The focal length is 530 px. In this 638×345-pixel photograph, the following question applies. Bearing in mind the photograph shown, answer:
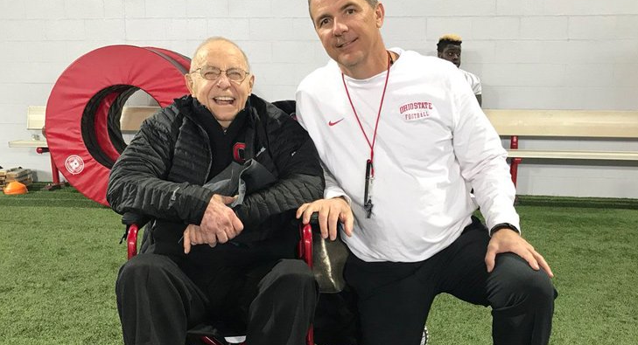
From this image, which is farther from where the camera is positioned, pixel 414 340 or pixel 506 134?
pixel 506 134

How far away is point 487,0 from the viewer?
13.9 feet

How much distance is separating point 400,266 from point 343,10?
0.77 meters

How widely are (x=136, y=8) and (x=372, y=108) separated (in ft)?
12.0

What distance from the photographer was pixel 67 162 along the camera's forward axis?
367 centimetres

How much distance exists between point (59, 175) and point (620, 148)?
4835 mm

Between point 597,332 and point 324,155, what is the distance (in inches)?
53.6

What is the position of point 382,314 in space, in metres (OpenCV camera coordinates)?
(0.18, 0.41, 1.54)

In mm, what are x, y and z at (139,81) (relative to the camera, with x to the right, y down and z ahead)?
(-1195, -606, 3502)

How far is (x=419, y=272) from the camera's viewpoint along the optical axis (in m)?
1.55

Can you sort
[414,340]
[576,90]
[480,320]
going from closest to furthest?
[414,340] → [480,320] → [576,90]

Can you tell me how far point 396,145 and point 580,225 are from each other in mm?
2530

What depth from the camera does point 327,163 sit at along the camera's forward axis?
167 cm

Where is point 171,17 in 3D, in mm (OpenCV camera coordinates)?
(-1281, -1349, 4570)

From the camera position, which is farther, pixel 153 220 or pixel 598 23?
pixel 598 23

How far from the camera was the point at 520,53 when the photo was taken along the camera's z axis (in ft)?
14.1

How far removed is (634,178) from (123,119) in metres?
4.29

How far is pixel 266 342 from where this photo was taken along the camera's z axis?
1295 mm

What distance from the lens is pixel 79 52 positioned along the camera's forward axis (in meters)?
4.70

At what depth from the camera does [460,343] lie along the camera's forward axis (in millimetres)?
2041

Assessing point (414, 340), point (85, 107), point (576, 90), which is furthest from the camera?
point (576, 90)

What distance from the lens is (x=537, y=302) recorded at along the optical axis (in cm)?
127

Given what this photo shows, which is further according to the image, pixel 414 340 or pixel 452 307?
pixel 452 307
